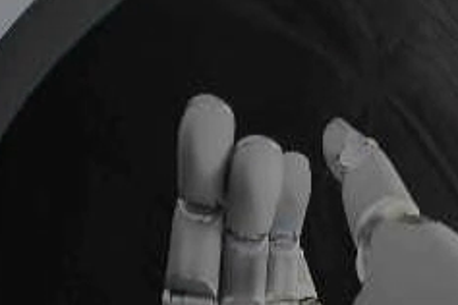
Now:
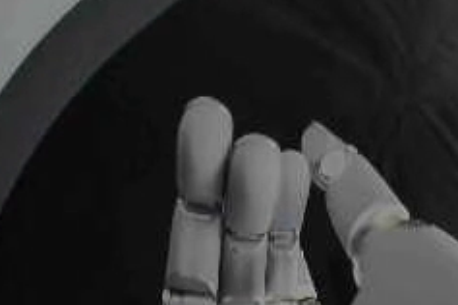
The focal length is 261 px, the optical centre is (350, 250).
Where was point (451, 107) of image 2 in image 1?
[419, 97]
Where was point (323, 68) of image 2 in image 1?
[290, 60]
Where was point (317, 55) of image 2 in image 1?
[284, 46]
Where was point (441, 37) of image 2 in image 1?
[410, 28]
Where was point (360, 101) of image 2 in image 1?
[327, 92]
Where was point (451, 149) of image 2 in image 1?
[419, 139]
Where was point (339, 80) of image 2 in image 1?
[306, 71]
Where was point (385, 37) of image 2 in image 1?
[353, 28]
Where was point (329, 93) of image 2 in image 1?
[296, 85]
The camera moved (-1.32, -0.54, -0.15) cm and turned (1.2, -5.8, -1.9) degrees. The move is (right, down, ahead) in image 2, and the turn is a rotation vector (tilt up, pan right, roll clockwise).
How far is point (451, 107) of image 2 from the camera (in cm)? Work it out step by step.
In image 1: (419, 97)
Lens distortion: too large to triangulate
Estimated depth ≈ 102.7 cm
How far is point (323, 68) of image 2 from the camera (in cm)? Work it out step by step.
In image 1: (290, 60)
Lens distortion: too large to triangulate
Estimated depth ≈ 72.1 cm
